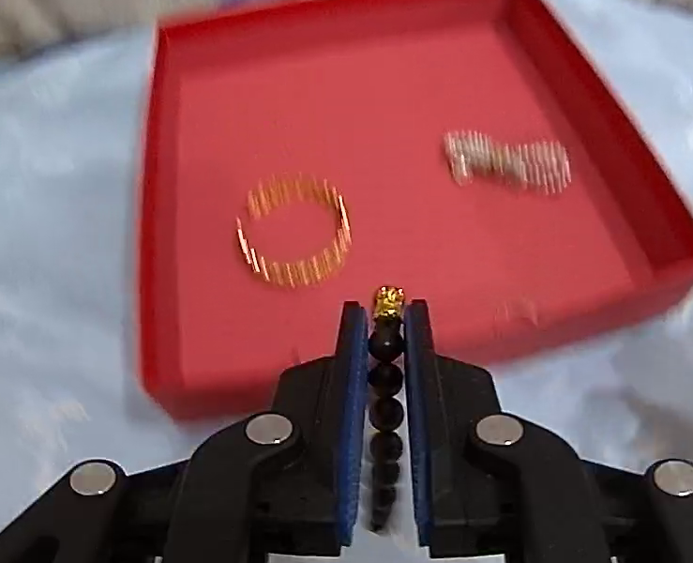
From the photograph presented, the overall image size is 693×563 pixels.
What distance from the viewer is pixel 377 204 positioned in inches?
11.77

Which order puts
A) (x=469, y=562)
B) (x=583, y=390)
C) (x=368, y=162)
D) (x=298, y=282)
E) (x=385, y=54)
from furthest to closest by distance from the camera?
1. (x=385, y=54)
2. (x=368, y=162)
3. (x=298, y=282)
4. (x=583, y=390)
5. (x=469, y=562)

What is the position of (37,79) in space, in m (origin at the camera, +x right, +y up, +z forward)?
(-0.234, 0.138, 0.365)

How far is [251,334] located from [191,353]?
3.0cm

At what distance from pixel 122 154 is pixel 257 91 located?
9.5cm

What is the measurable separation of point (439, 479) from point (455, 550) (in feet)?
0.034

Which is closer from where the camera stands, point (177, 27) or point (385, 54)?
point (177, 27)

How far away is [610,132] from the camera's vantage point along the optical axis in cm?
27.6

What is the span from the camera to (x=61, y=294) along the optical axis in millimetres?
278

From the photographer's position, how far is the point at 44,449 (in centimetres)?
23.0

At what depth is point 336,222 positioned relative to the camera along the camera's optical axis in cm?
29.2

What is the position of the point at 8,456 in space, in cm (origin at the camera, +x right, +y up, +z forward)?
(-15.4, -8.8, 22.6)

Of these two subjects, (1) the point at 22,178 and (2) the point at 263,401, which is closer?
(2) the point at 263,401

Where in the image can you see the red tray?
(610, 141)

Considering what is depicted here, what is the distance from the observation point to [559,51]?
30.8 centimetres

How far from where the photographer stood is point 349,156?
31.6cm

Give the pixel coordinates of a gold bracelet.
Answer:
(293, 241)

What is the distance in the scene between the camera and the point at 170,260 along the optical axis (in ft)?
0.900

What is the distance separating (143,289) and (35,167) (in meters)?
0.165
